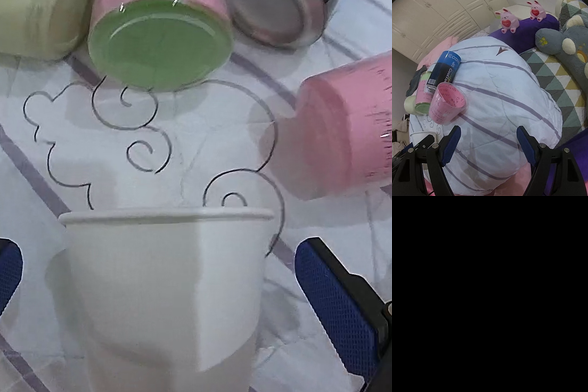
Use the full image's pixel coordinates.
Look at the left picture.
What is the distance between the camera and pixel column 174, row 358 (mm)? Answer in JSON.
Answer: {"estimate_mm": 82}
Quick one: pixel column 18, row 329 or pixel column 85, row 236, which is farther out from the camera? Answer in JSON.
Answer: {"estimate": "pixel column 18, row 329"}
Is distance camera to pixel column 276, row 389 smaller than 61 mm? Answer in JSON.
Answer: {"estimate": false}
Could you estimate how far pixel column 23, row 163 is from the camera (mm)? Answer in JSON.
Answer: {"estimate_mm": 151}
